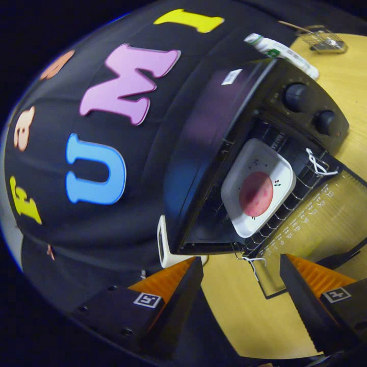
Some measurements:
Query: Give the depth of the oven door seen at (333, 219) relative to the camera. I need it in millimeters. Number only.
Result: 167
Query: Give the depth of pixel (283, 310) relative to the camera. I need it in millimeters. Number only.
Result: 195
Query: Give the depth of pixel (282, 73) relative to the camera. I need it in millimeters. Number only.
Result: 106
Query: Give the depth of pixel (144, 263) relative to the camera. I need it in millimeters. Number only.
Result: 870
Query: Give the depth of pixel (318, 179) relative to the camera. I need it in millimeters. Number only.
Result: 166
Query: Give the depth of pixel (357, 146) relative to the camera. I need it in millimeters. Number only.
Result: 144
